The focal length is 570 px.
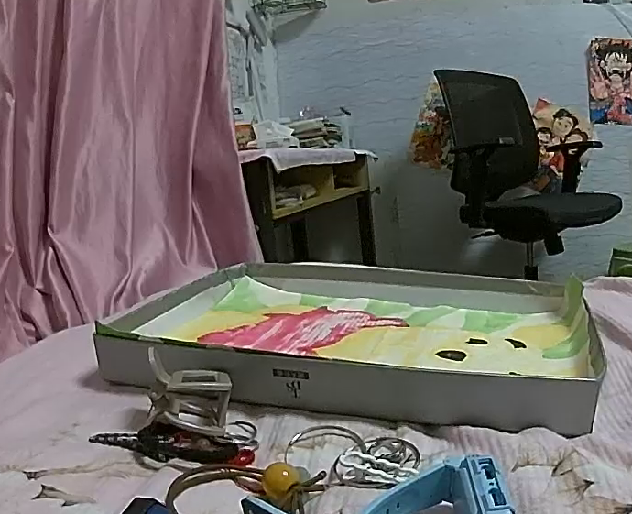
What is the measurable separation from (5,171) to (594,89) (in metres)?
2.082

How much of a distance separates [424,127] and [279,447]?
6.917 ft

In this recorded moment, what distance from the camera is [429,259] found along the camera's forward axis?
2330mm

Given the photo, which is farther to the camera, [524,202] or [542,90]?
[542,90]

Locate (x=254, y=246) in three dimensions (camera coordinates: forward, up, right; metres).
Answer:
(1.203, 0.023, -0.133)

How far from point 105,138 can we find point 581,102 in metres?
1.784

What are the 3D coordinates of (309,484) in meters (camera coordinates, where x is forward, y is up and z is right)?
(0.250, -0.106, -0.005)

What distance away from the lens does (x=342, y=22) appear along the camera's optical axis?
2.270m

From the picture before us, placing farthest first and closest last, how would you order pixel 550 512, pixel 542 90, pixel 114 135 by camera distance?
pixel 542 90 → pixel 114 135 → pixel 550 512

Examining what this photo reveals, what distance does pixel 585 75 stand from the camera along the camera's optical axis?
2.006 m

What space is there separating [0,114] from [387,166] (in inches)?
69.80

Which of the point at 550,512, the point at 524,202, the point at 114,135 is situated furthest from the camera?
the point at 524,202

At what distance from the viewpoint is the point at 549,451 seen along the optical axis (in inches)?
9.70

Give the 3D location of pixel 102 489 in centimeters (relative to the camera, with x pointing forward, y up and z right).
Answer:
(23.5, -10.4, -10.4)

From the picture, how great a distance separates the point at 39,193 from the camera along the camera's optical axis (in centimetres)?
99.2

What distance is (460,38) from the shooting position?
2.139 meters

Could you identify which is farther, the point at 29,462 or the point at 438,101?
the point at 438,101

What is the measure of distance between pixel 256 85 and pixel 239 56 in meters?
0.161

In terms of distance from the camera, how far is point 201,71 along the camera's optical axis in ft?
4.121

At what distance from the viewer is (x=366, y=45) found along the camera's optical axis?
225.8cm

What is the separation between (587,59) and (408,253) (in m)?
1.117

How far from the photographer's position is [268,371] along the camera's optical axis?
335 millimetres

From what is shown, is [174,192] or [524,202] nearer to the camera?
[174,192]
